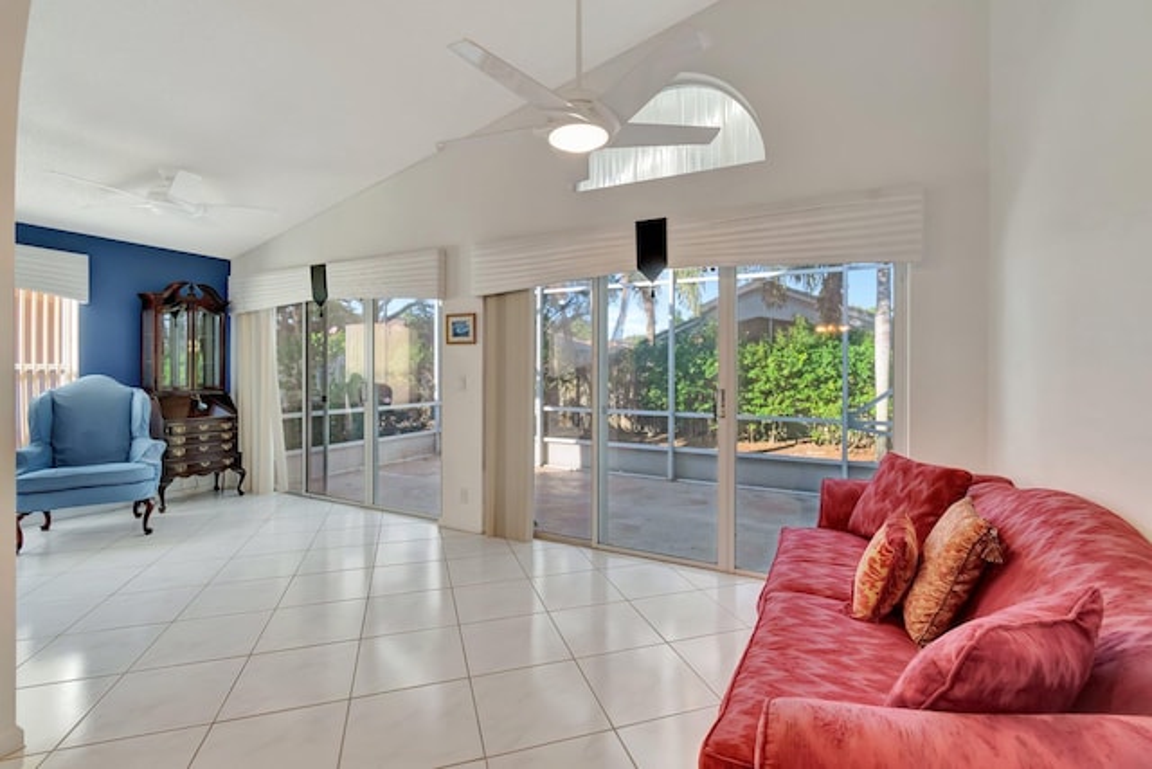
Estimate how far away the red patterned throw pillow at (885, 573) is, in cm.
180.2
